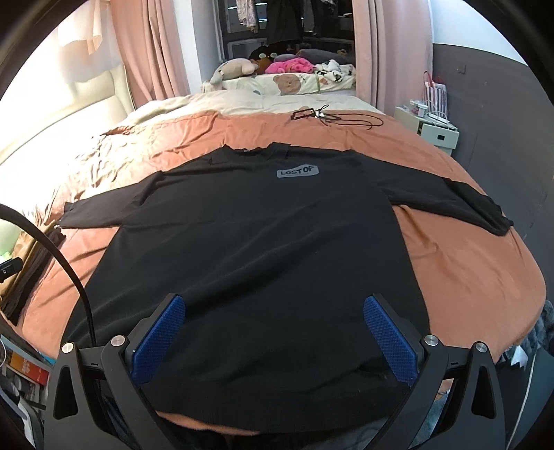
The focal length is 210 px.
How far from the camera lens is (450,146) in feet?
3.83

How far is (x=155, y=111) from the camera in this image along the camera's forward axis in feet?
3.16

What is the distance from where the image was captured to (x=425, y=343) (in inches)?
2.51

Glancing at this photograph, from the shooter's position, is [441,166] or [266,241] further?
[441,166]

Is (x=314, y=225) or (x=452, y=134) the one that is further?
(x=452, y=134)

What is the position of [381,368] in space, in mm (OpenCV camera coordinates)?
(112, 140, 184)

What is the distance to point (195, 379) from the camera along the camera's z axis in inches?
7.35

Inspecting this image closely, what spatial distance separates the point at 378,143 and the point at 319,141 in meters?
0.18

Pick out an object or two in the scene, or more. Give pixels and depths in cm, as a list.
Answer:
- white nightstand [435,130]: 110.6 cm

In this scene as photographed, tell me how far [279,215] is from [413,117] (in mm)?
1467

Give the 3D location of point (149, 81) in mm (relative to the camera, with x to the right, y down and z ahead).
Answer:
(-962, -1175, 1159)

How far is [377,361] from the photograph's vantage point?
0.19 meters

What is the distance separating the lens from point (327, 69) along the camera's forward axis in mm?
1260

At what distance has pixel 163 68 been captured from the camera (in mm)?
1066

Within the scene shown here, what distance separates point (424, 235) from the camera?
1.033 feet

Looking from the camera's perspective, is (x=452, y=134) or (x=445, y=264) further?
(x=452, y=134)

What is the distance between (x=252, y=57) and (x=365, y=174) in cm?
191.8

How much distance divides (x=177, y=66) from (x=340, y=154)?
56.30 inches
